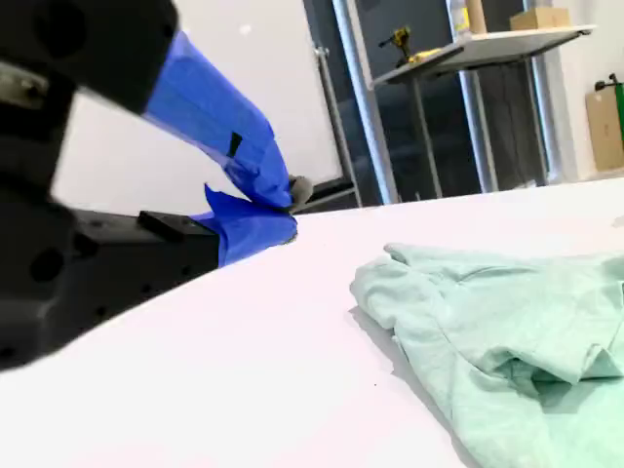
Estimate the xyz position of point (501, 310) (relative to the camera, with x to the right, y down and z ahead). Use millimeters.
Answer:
(70, 27, 143)

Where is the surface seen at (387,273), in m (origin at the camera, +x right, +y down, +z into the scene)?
(0.034, 0.016, 0.180)

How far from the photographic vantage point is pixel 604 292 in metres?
0.136

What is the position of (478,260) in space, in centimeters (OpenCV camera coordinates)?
(7.8, 1.0, 18.3)

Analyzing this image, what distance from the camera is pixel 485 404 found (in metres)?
0.108

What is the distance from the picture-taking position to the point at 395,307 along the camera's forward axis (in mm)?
162

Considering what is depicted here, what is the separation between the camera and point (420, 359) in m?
0.130

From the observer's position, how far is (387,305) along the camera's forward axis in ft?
0.545

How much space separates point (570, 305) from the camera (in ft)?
0.443

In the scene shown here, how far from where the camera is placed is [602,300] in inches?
5.23

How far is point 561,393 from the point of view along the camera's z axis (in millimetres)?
108

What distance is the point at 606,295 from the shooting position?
0.135 metres
